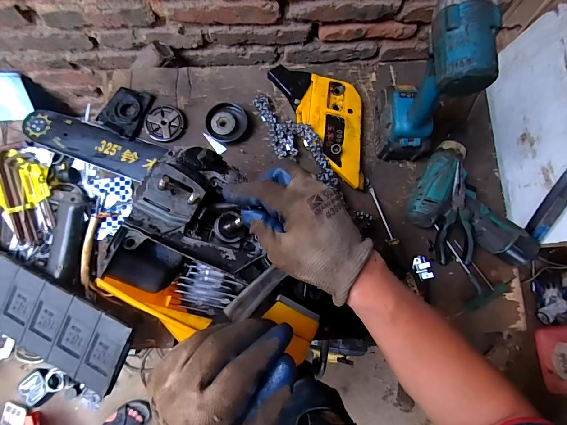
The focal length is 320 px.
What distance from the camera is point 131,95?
55.7 centimetres

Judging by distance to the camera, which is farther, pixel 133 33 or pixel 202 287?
pixel 133 33

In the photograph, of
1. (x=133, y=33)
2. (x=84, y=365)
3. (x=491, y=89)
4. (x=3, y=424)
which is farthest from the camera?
(x=3, y=424)

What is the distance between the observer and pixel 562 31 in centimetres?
48.9

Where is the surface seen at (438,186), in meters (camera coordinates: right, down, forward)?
(0.240, -0.040, 0.496)

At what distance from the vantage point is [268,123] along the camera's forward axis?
55.5 cm

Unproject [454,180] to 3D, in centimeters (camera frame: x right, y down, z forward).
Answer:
(25.8, -4.8, 48.6)

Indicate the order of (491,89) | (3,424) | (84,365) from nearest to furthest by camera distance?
(84,365) < (491,89) < (3,424)

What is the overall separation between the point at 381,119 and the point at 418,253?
22.7cm

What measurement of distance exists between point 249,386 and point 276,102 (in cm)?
47.7

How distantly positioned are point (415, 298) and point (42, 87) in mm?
1036

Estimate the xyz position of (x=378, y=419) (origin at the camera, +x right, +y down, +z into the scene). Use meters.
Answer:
(0.366, 0.794, 1.233)

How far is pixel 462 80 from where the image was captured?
331 mm

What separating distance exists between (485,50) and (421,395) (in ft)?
1.147

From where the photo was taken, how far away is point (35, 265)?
1.657 feet

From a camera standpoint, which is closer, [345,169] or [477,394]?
[477,394]

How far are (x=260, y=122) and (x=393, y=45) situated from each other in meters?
0.477

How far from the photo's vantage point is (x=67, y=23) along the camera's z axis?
0.663 meters

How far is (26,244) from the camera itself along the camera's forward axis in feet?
1.712

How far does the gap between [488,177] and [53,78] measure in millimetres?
1021

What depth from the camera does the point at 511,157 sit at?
1.875 ft

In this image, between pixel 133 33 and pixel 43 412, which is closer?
pixel 133 33

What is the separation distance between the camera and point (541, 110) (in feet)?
1.695
